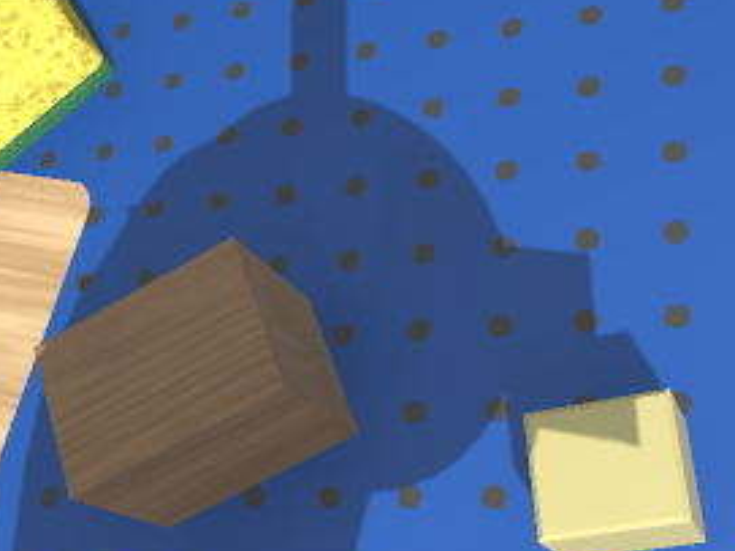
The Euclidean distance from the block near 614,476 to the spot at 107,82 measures 8.8 in.
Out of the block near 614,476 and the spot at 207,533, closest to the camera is the block near 614,476.
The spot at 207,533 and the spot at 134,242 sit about 3.8 in from each other.
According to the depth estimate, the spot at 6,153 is 14.5 in from the camera.
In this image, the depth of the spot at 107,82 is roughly 14.6 in.
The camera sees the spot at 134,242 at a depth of 13.5 in.
